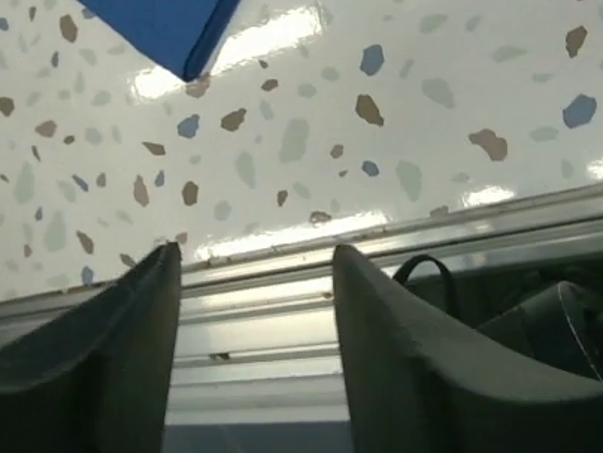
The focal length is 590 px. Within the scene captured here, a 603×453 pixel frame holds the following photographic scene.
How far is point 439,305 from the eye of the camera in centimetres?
30.7

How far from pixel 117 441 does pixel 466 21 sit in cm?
25.3

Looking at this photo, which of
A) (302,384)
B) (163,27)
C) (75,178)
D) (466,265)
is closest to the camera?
(466,265)

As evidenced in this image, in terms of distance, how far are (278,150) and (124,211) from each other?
126 millimetres

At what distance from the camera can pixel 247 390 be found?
1.258ft

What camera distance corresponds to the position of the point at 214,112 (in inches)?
13.58

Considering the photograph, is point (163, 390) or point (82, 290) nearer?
point (163, 390)

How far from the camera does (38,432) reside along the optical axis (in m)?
0.057

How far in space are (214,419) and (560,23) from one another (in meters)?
0.313

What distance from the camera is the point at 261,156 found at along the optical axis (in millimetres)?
340

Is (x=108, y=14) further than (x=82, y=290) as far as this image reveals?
No

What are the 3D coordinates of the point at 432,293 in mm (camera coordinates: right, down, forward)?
(68, 35, 316)

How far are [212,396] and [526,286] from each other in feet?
0.709

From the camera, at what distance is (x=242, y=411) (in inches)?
15.29

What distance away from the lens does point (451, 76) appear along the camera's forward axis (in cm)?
28.7

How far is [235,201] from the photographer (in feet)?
1.163

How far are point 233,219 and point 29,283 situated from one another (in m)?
0.201

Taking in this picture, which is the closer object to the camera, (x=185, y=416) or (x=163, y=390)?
(x=163, y=390)

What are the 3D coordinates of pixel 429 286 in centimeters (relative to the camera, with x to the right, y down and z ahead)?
(6.7, 3.1, 31.8)

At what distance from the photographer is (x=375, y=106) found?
306 mm

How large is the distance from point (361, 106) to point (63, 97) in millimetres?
214

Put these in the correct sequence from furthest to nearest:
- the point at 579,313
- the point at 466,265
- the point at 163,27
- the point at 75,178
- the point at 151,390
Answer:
the point at 75,178 → the point at 163,27 → the point at 466,265 → the point at 579,313 → the point at 151,390

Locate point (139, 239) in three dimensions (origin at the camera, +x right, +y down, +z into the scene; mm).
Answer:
(-110, 9, 393)
